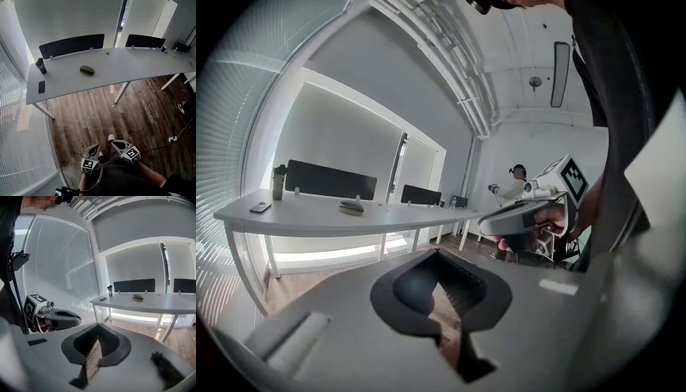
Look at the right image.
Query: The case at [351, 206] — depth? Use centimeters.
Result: Its depth is about 62.2 centimeters.
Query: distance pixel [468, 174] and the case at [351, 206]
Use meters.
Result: Roughly 2.835 meters.
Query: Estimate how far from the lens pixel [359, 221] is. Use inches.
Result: It's 22.3 inches away.
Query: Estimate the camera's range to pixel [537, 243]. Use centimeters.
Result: Approximately 15.4 centimeters.
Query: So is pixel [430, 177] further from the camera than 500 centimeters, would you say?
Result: No
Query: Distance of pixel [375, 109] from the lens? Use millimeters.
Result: It's 1042 millimeters away.
